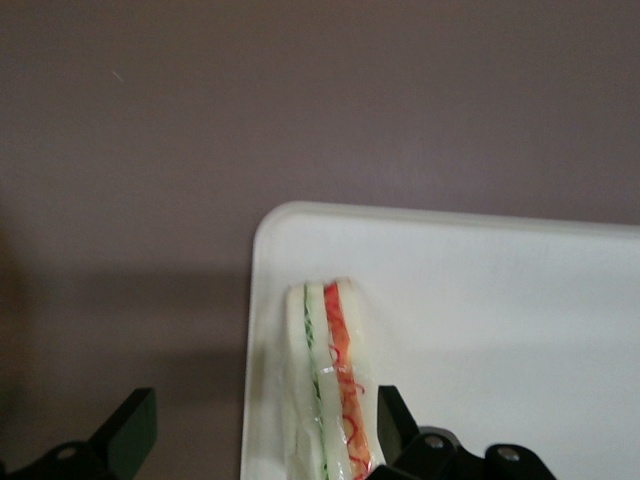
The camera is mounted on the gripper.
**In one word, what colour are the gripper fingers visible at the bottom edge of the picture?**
Black

**How far is the sandwich at column 329, row 380 from where the picture was taken?**
23.9 centimeters

**distance from camera to the spot at pixel column 59, row 418?**
28.4 centimeters

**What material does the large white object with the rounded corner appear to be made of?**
It appears to be made of smooth plastic.

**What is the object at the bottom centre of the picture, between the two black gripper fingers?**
A wrapped sandwich

